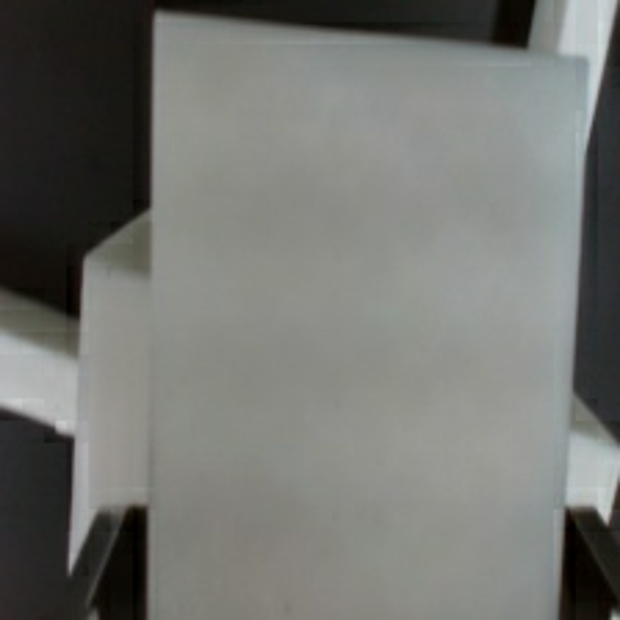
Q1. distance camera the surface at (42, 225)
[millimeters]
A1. Roughly 223 millimeters

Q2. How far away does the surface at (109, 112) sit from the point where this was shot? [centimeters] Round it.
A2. Roughly 22 centimeters

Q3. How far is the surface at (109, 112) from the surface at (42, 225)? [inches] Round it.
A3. Roughly 2 inches

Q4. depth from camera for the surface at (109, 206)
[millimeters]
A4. Roughly 222 millimeters

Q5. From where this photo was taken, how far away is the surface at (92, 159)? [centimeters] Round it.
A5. Roughly 22 centimeters

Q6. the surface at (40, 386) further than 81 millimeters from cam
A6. Yes

